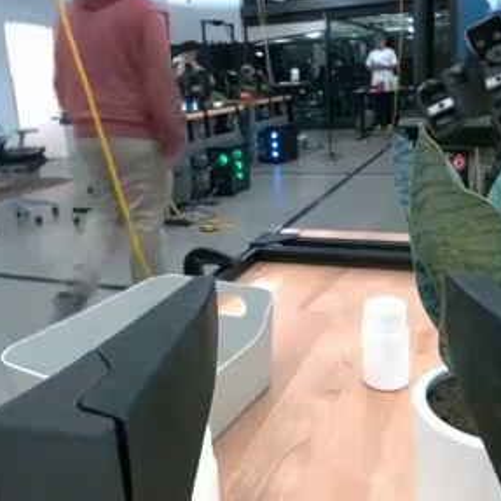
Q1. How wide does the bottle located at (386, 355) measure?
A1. approximately 4.0cm

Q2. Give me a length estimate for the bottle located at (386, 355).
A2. approximately 7.8cm

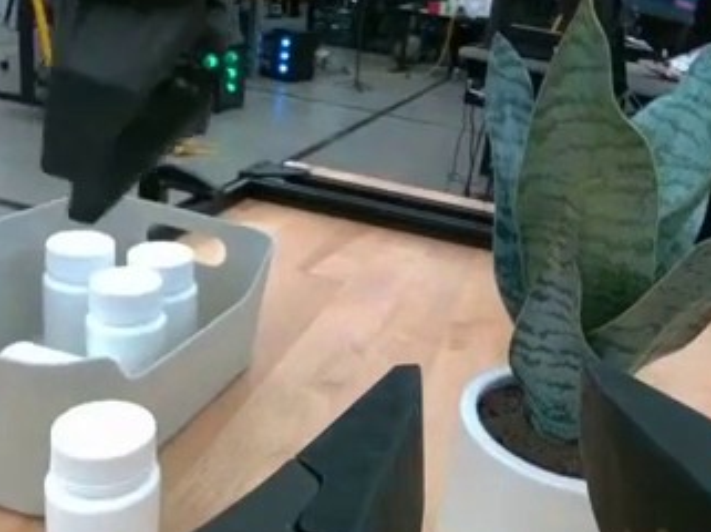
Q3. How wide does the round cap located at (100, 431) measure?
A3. approximately 3.3cm

